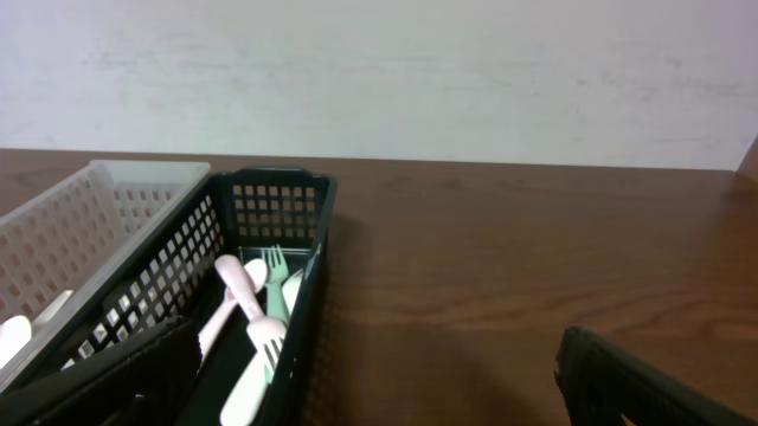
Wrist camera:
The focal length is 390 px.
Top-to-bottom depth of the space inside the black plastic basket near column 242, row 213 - 83 millimeters
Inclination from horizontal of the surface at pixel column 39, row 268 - 87 degrees
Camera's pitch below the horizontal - 31 degrees
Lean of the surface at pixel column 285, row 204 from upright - 2 degrees
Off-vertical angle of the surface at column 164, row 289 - 2 degrees
